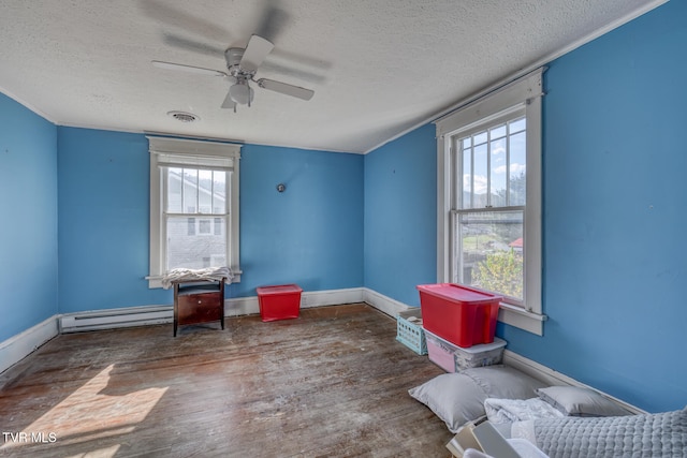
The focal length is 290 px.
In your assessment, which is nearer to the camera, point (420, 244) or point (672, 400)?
point (672, 400)

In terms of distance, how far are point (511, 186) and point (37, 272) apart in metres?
4.65

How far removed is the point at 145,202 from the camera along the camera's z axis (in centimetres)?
370

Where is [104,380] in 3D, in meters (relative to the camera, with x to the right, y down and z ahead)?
(-1.95, 1.23, 2.39)

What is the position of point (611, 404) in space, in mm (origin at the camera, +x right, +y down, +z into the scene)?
(1494, 982, 1634)

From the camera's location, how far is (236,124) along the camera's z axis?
3434 millimetres

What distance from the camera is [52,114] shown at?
3.10 metres

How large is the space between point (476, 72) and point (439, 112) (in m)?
0.79

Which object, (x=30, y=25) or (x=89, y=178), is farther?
(x=89, y=178)

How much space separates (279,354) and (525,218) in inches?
98.0

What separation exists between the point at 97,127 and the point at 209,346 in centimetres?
292

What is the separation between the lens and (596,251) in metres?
1.83

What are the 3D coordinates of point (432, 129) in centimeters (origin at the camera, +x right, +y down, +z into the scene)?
(98, -110, 324)

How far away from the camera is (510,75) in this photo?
2326 mm

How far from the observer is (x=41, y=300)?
3.08 metres

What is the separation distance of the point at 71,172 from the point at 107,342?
2.02 meters

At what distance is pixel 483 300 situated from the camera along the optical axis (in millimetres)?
2293

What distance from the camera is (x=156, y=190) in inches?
147

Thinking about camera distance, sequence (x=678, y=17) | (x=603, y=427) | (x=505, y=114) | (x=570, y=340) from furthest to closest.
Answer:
(x=505, y=114) > (x=570, y=340) > (x=678, y=17) > (x=603, y=427)

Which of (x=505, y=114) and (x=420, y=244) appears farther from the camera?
(x=420, y=244)

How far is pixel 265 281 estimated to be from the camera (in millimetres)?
4238

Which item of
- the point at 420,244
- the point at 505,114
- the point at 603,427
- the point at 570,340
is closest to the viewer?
the point at 603,427

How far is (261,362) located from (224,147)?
9.17 feet
